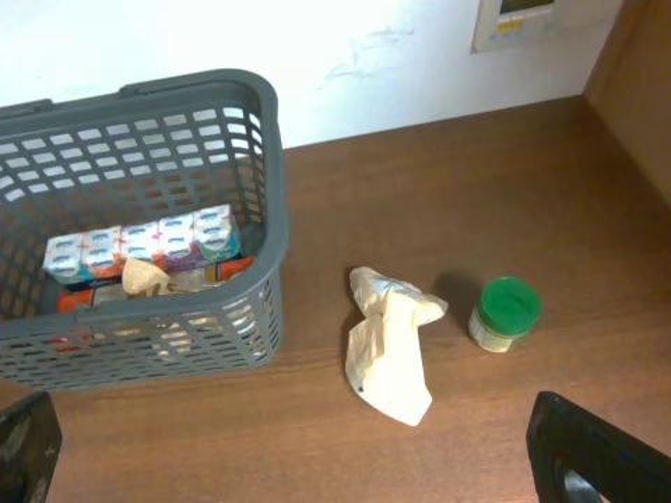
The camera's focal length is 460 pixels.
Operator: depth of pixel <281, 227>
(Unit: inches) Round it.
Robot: 15in
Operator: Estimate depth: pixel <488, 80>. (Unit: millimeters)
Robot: 788mm
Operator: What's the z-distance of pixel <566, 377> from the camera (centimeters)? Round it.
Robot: 58cm
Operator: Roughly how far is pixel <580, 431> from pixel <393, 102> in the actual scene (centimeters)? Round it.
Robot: 77cm
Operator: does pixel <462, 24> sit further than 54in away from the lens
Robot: No
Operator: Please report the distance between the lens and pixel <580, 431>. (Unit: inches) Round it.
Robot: 3in
